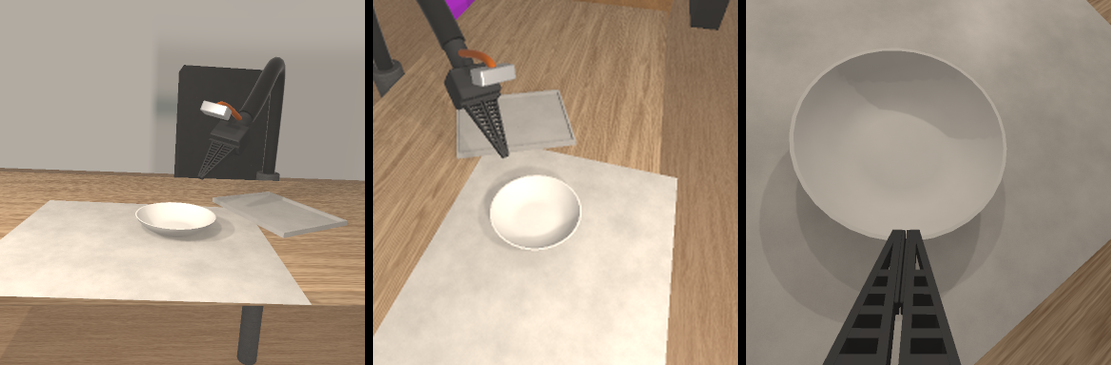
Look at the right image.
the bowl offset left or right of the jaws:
left: 18 mm
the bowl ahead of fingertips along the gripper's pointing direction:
139 mm
